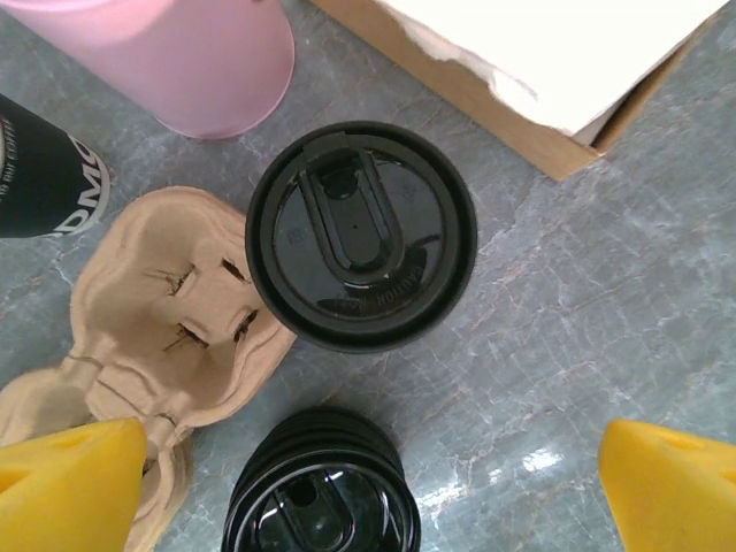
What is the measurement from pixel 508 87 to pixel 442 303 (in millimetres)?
102

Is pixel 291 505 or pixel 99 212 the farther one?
pixel 99 212

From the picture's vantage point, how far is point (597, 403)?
0.904ft

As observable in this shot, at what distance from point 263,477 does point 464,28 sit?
223mm

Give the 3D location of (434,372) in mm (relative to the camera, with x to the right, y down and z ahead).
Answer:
(38, 62, 279)

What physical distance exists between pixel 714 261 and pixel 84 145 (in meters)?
0.397

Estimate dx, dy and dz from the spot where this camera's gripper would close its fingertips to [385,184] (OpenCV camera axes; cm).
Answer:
(0.4, -6.7, 7.1)

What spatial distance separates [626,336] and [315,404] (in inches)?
7.77

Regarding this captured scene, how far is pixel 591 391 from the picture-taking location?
0.905 ft

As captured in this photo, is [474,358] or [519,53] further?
[474,358]

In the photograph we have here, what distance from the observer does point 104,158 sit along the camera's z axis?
0.288 meters

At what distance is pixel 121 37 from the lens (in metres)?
0.167

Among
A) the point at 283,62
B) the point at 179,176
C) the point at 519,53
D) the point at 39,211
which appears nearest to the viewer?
the point at 519,53

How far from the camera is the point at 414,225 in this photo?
16.4cm

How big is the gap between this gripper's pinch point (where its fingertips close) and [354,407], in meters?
0.195

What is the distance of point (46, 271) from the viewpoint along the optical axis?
0.289 m

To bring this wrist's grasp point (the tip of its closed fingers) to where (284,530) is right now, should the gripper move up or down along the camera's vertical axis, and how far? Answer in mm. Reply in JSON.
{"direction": "down", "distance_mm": 86}

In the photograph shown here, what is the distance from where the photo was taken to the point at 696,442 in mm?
79

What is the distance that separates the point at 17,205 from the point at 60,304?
0.097m

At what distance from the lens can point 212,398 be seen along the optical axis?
0.227m

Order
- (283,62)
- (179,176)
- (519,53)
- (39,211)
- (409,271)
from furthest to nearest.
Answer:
(179,176) > (283,62) > (39,211) > (519,53) > (409,271)

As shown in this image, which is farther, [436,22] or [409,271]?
[436,22]

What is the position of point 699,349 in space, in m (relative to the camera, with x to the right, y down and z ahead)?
(0.201, 0.047, 0.274)

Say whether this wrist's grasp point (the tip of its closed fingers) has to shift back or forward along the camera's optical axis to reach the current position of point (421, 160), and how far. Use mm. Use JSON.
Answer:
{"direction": "forward", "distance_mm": 71}

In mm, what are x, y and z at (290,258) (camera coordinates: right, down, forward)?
(-30, -5, 165)

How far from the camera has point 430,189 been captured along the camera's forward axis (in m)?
0.164

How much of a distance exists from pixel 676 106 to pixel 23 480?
346 millimetres
